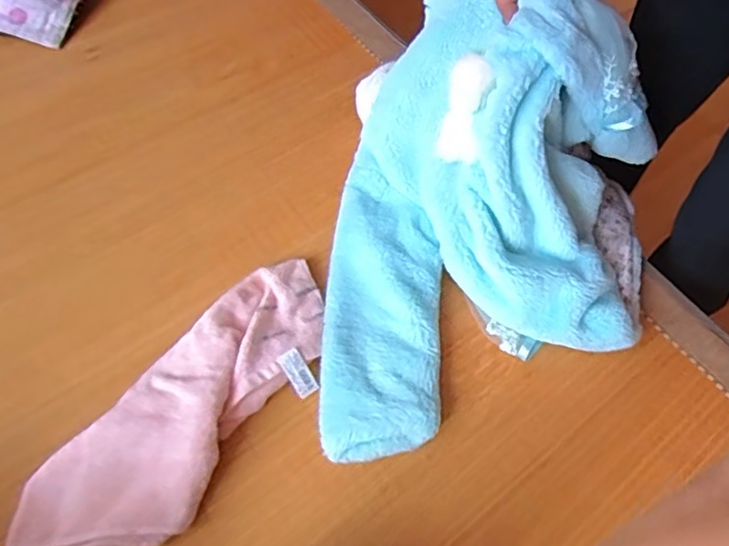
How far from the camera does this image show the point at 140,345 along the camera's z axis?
714 mm

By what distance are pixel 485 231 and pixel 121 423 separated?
39.2 cm

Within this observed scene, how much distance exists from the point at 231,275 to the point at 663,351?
1.637 ft

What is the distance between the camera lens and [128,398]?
26.11 inches

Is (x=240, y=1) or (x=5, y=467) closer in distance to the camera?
(x=5, y=467)

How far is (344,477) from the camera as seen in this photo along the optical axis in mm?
621

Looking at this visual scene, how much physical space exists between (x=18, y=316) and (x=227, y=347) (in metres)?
0.257

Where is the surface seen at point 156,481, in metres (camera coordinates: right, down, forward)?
(-0.179, 0.184, 0.620)

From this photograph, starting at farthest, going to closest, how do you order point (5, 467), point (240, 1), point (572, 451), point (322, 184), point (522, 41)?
point (240, 1)
point (322, 184)
point (5, 467)
point (572, 451)
point (522, 41)

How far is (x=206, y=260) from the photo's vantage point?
2.488 feet

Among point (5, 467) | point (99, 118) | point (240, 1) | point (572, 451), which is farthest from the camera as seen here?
point (240, 1)

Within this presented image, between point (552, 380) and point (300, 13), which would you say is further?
point (300, 13)

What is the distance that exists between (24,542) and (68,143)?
0.476 meters

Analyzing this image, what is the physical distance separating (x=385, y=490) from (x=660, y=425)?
284 millimetres

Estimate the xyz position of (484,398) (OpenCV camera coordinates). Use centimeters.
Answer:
(13.0, 13.1, 64.0)

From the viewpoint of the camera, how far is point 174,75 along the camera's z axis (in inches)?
36.01

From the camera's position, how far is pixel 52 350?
0.729 metres

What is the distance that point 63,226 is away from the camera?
2.657 feet

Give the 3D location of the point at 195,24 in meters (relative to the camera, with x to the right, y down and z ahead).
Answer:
(-0.251, -0.386, 0.960)

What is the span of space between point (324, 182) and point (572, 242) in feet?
1.100

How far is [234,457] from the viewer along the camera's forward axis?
644mm

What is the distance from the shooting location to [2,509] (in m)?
0.658

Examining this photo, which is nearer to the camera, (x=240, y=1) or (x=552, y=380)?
(x=552, y=380)
